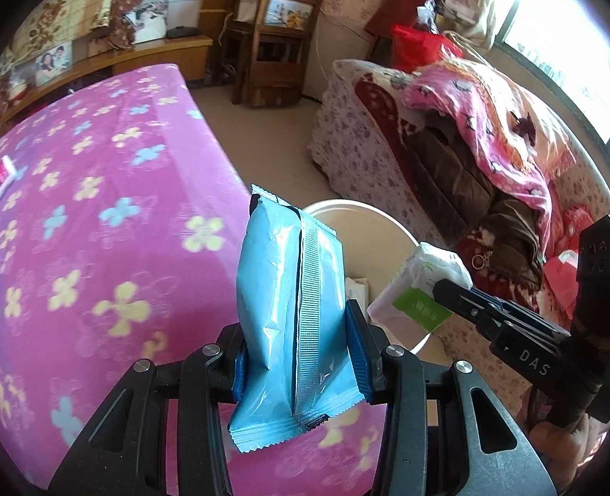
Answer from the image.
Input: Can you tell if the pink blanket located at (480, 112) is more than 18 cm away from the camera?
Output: Yes
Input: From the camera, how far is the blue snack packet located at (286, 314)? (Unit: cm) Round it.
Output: 9 cm
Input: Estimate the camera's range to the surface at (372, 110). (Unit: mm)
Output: 570 mm
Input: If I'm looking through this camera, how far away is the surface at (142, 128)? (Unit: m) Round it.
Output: 0.25 m
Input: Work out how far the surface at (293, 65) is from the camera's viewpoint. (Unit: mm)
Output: 1069 mm
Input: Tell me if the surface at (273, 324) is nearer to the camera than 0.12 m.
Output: Yes
